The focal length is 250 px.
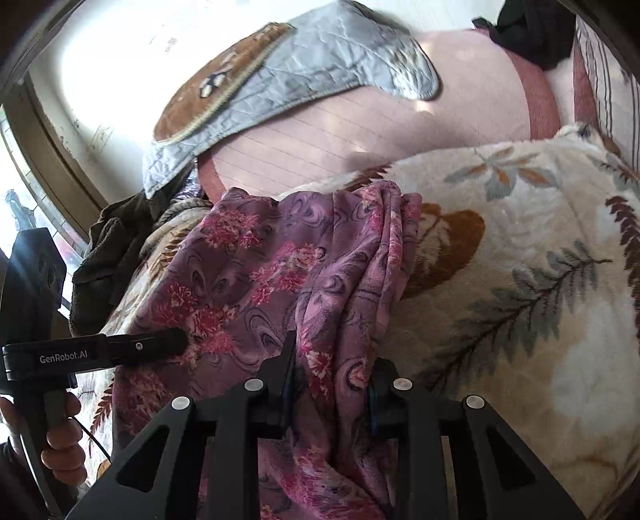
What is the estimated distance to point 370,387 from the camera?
0.081 metres

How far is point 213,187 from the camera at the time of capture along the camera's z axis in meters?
0.490

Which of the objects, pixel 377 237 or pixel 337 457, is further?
pixel 377 237

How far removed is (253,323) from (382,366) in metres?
0.093

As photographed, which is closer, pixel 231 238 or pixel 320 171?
pixel 231 238

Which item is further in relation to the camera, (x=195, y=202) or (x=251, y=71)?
(x=195, y=202)

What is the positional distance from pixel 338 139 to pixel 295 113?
0.087 meters

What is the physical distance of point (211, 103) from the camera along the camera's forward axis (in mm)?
289

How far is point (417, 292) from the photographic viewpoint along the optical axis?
0.587ft

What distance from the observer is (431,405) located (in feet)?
0.209

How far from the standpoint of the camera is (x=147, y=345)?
13.5 cm

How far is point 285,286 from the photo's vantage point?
16.3 centimetres

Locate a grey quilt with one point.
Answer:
[320,60]

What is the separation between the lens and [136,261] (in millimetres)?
486

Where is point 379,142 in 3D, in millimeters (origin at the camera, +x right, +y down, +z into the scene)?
(91, -213, 356)

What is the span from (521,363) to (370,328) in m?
0.116

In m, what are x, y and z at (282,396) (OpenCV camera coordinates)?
(-0.014, 0.041, 0.074)

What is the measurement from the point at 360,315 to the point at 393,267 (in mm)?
30
